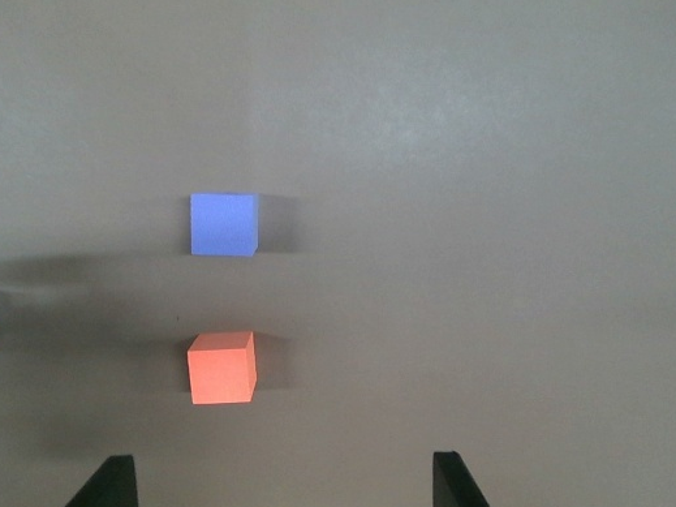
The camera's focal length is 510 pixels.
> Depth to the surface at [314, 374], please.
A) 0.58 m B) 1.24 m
A
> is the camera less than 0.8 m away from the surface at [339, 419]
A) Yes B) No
A
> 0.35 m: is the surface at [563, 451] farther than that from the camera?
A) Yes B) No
A
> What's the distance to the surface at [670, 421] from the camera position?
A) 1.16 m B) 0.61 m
B
